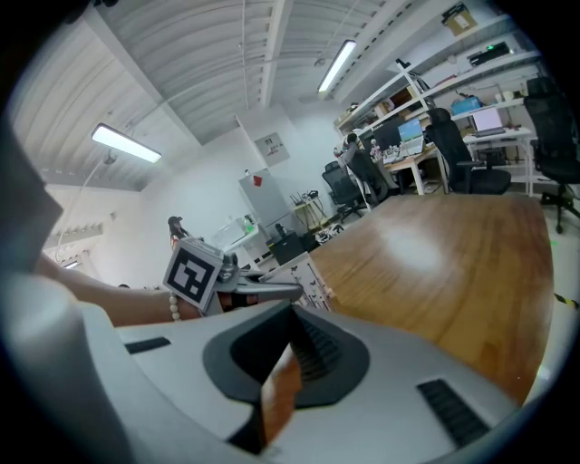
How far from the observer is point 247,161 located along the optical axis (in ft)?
7.916

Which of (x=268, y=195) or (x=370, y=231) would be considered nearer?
(x=370, y=231)

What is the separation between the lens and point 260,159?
236.2 cm

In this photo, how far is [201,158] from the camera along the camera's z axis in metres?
2.235

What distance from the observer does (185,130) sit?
5.170 ft

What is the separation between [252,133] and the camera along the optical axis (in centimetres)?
221.5

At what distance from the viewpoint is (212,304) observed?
0.148 metres

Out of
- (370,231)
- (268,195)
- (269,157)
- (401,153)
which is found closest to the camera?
(370,231)

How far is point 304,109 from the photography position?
248.6cm

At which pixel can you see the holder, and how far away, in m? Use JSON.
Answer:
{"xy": [304, 277], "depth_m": 0.211}

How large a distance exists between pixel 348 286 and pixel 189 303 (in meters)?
0.294

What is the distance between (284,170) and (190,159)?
188.8 cm

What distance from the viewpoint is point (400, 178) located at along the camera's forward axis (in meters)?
1.229

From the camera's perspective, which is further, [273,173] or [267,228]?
[273,173]

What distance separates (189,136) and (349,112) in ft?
9.952

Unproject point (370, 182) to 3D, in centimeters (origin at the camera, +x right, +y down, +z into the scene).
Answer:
(96.1, -57.2, 144.4)

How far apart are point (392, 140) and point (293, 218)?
6.665ft

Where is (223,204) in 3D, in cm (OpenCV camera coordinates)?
(-124.7, -49.9, 242.6)
